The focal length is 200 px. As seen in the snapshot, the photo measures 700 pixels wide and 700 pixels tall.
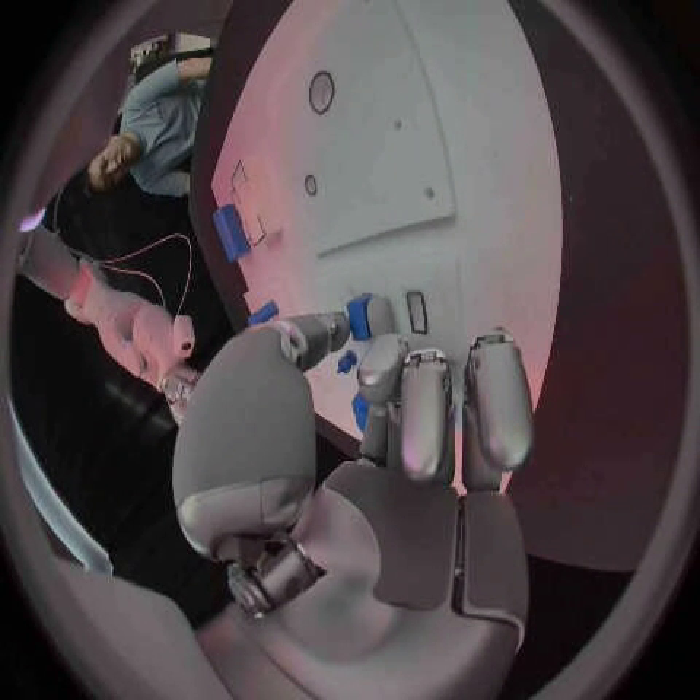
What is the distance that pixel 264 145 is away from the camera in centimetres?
12.6

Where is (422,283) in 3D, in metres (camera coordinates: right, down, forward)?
(0.040, -0.031, 0.105)

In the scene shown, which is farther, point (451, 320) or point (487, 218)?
point (451, 320)

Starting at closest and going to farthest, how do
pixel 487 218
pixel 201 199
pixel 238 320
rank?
1. pixel 487 218
2. pixel 201 199
3. pixel 238 320

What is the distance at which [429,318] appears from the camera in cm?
11.3

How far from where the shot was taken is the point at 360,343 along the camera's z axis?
177mm

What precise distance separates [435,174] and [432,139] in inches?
0.55

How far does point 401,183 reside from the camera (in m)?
0.08

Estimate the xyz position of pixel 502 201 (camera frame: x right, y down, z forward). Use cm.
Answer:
(6.9, -5.5, 6.4)

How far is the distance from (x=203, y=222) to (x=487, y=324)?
1.872 feet

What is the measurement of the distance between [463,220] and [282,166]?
0.14 meters

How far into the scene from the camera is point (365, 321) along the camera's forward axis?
0.13 metres

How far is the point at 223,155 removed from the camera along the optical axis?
17.8cm

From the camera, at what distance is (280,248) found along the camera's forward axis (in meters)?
0.19

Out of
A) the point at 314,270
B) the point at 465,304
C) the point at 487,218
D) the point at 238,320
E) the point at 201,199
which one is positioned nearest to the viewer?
the point at 487,218

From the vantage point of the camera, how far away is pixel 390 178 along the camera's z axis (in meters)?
0.09

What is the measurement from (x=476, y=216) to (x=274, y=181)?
15.6 centimetres

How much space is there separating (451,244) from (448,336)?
4.3cm

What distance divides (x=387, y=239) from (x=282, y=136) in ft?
0.35

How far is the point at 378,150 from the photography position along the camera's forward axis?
0.08 metres

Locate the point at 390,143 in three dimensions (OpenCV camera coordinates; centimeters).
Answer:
(1.9, -8.3, 7.6)

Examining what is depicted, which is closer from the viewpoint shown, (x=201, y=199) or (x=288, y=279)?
(x=288, y=279)

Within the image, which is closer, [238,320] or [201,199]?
[201,199]
